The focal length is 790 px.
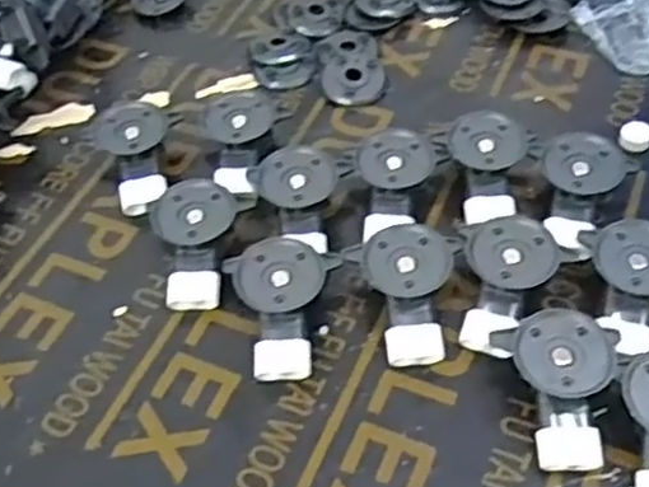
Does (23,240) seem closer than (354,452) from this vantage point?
No

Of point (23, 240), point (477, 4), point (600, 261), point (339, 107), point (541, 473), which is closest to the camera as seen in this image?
point (541, 473)

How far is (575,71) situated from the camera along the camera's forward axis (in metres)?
0.51

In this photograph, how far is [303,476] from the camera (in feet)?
1.13

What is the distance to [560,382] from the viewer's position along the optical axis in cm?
33.9

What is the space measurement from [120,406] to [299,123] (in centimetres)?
21.3

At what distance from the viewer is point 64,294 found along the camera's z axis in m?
0.42

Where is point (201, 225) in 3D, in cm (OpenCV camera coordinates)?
(-6.4, -0.9, 41.1)

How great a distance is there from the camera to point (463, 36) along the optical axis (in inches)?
21.42

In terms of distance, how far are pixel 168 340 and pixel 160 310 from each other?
0.062 ft

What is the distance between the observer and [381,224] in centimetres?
41.8

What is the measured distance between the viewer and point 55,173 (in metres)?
0.48

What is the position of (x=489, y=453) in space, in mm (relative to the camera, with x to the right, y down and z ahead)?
(73, 92, 346)

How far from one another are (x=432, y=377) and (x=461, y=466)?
4.6 cm

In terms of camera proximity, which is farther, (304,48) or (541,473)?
(304,48)

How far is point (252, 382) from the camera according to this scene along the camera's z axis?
377 millimetres

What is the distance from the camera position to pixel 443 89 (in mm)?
507

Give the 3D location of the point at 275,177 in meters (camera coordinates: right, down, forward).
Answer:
(-0.026, -0.035, 0.426)

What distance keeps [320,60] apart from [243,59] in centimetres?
5.1

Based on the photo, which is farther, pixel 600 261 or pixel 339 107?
pixel 339 107

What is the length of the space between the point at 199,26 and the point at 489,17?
0.20 meters

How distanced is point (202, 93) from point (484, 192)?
202mm

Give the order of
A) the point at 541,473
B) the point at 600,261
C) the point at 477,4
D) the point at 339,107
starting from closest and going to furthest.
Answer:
the point at 541,473 → the point at 600,261 → the point at 339,107 → the point at 477,4
